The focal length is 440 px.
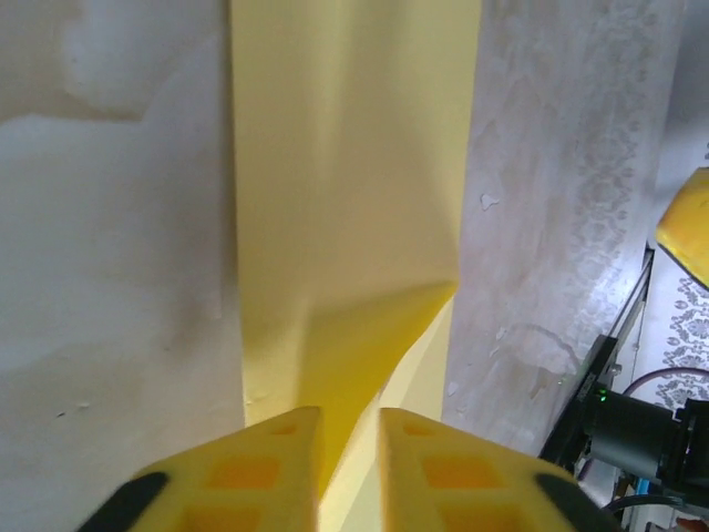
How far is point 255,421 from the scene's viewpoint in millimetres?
102

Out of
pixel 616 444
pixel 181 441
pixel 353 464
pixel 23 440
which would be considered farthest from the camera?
pixel 616 444

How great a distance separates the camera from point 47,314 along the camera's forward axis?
0.066 metres

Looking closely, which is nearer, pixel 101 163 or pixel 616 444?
pixel 101 163

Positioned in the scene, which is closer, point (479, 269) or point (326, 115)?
point (326, 115)

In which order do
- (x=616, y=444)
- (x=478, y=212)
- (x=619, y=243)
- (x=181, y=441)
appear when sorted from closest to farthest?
1. (x=181, y=441)
2. (x=478, y=212)
3. (x=616, y=444)
4. (x=619, y=243)

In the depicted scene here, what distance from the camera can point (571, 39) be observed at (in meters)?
0.210

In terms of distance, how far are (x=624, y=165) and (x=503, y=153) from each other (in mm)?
243

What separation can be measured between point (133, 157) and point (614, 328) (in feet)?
1.697

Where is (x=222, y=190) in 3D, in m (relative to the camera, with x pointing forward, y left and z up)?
(0.085, 0.024, 0.015)

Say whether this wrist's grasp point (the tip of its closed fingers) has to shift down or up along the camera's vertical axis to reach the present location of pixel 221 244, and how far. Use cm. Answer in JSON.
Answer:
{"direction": "up", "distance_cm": 3.9}

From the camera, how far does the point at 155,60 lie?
2.79 inches

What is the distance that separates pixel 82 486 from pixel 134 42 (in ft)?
0.246

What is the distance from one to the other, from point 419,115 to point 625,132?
0.289 meters

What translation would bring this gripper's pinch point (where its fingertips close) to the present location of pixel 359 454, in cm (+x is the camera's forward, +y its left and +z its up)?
(4.5, -0.3, -2.5)

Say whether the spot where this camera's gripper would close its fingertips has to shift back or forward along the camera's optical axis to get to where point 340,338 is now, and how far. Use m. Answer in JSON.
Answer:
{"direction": "forward", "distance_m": 0.026}

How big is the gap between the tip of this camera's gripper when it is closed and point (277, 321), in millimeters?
29

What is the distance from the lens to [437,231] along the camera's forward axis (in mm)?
148

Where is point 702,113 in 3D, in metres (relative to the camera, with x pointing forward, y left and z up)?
(0.504, -0.416, 0.182)

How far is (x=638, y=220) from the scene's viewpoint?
1.492 ft

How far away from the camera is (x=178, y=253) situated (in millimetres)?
80

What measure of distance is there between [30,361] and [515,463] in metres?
0.076

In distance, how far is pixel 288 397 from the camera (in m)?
0.109

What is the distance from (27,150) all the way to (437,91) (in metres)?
0.109

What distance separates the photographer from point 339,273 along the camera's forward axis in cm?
11.5

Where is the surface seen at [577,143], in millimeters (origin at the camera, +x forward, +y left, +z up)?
(249, -133, 73)

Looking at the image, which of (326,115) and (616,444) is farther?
(616,444)
